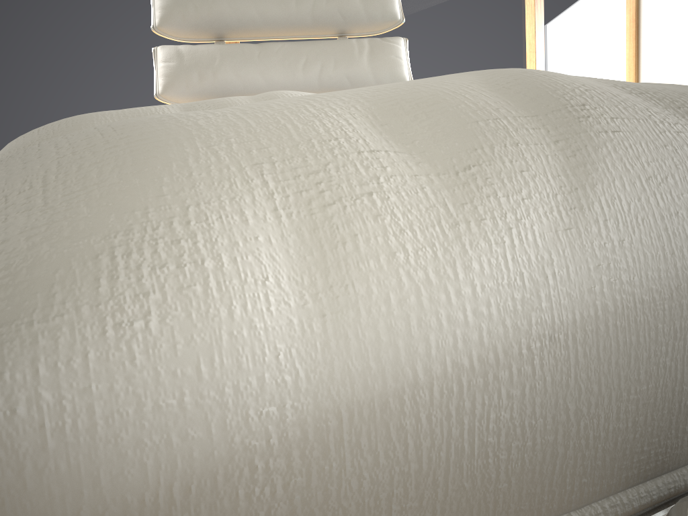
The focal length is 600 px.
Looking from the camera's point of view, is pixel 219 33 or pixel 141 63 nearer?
pixel 219 33

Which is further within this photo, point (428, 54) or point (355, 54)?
point (428, 54)

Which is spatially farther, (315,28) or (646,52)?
(646,52)

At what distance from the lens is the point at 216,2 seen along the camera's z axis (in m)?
1.29

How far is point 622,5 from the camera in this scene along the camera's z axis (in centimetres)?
380

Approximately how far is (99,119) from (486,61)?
3208 mm

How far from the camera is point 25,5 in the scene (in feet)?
6.59

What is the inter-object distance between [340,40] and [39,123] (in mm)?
1288

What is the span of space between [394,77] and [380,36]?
1.61 meters

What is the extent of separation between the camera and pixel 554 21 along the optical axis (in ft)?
11.4

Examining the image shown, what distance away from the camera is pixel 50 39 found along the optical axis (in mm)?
2057

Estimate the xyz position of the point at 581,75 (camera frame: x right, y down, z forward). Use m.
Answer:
(1.45, -1.01, 3.64)

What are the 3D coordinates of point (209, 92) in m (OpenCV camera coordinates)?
(-0.29, -0.32, 1.28)

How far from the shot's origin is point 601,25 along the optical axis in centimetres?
370

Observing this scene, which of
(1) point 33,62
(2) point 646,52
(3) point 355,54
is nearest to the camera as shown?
(3) point 355,54

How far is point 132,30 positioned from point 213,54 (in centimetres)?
114

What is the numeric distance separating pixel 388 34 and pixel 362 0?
157 centimetres

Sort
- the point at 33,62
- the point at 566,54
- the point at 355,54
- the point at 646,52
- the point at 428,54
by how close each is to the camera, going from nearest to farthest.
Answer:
the point at 355,54, the point at 33,62, the point at 428,54, the point at 566,54, the point at 646,52

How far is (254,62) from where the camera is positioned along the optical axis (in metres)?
1.27

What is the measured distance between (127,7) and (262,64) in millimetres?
1207

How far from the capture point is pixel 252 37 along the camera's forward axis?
136 cm

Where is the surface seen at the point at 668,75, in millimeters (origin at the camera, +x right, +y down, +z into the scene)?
(2122, -1075, 3890)

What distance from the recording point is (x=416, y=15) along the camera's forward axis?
2915mm
